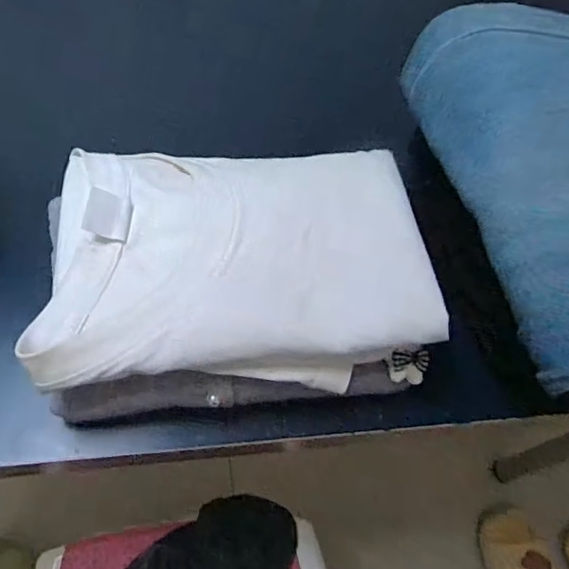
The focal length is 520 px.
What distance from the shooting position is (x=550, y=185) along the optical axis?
1.041ft

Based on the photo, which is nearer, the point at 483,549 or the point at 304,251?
the point at 304,251

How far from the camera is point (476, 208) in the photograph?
13.65 inches

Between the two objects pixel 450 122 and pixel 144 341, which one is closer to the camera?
pixel 144 341

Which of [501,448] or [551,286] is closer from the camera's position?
[551,286]

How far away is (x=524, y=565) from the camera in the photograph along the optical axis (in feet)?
3.25

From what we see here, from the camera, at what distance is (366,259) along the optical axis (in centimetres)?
33.6

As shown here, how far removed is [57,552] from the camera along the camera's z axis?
1.758 ft

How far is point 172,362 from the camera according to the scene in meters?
0.29

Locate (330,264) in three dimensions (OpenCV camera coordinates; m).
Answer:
(0.028, -0.013, 0.334)

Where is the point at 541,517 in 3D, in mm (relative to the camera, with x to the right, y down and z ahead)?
(505, 461, 1093)

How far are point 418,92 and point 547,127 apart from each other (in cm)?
10.4

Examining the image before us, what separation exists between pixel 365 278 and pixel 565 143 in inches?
5.73

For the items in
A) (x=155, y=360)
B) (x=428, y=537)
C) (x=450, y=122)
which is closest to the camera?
(x=155, y=360)

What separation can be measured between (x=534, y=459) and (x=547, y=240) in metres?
0.90

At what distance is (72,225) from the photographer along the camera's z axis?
0.33m

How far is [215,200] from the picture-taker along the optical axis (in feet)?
1.15

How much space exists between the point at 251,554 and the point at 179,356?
0.33 m

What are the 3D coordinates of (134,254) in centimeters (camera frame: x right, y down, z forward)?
(-9.7, -1.9, 32.8)

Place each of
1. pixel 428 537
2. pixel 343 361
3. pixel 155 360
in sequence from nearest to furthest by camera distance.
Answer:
pixel 155 360 → pixel 343 361 → pixel 428 537

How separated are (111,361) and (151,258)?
0.07 meters

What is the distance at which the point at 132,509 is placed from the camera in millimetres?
1013

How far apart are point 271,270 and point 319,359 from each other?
0.204ft
